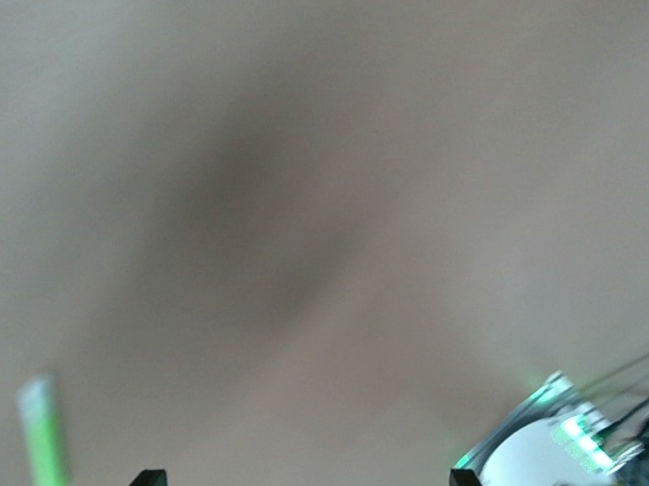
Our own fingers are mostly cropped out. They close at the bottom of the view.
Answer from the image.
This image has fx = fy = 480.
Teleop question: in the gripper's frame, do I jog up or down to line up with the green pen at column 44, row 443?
down

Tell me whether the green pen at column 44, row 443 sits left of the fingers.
yes

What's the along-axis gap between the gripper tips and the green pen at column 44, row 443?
9.2 in

